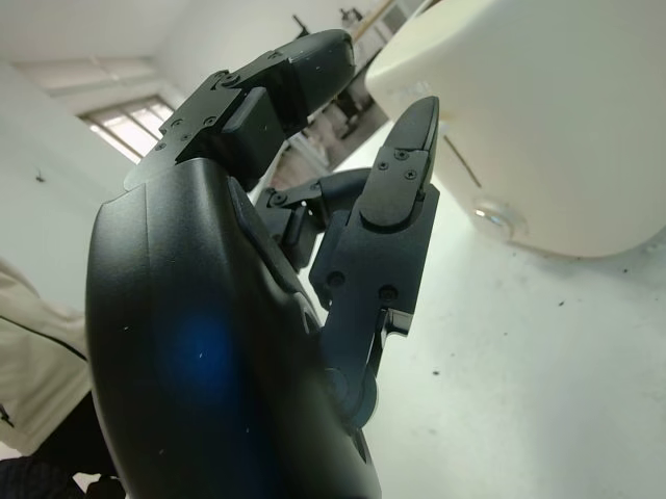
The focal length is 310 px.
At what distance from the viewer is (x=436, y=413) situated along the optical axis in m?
0.193

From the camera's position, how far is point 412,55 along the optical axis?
150mm

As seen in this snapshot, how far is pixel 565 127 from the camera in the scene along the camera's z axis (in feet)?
0.443

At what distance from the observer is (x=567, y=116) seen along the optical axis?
13.2cm

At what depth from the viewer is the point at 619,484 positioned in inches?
4.59

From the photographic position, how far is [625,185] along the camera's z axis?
5.70 inches

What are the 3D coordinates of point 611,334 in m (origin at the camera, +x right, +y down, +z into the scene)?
(0.144, 0.047, 0.153)

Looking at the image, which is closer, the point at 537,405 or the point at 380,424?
the point at 537,405

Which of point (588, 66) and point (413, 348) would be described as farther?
point (413, 348)

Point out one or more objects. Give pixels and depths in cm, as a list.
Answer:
- toaster (561, 115): 13.3 cm

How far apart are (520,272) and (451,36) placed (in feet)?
0.521

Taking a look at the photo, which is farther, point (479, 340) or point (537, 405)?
point (479, 340)

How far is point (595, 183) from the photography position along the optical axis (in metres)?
0.148

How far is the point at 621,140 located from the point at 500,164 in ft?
0.161

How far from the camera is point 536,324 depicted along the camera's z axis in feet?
0.602

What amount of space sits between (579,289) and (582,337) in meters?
0.030

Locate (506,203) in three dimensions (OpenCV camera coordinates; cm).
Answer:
(10.9, -2.3, 18.5)
